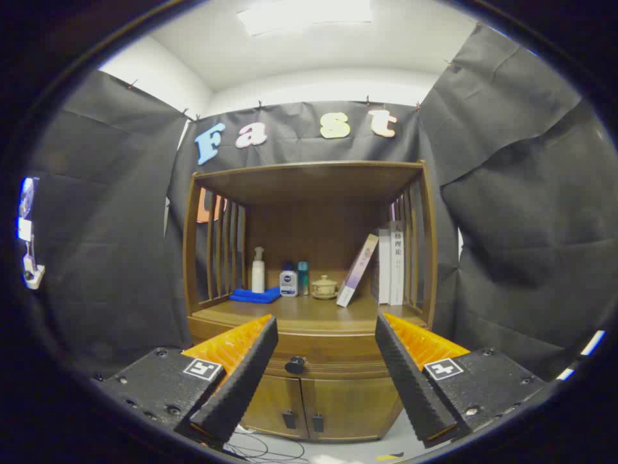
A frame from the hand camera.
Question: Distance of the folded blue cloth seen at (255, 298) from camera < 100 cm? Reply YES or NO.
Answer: YES

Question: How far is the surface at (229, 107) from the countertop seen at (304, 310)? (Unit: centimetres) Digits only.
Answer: 184.7

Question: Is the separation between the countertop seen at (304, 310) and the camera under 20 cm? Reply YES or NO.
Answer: NO

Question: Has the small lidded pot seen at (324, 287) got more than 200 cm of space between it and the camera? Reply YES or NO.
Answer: NO

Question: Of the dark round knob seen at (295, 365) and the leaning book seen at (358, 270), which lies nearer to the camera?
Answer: dark round knob

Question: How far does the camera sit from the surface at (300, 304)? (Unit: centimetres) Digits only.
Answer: 58.7

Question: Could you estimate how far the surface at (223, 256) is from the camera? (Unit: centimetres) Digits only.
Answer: 63.3

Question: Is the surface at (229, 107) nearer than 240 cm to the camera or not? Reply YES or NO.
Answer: YES

